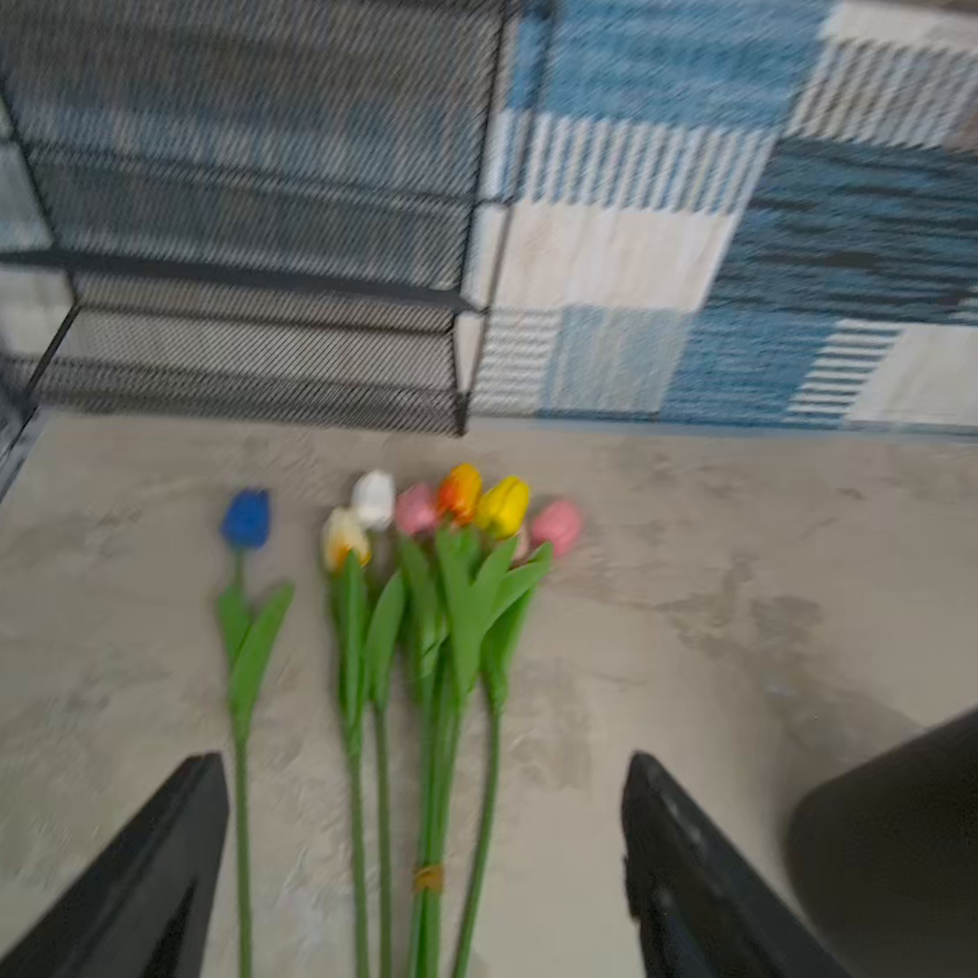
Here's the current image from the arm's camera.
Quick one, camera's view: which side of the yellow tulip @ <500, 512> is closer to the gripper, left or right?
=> left
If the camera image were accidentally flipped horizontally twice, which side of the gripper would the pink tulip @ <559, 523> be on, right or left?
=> right
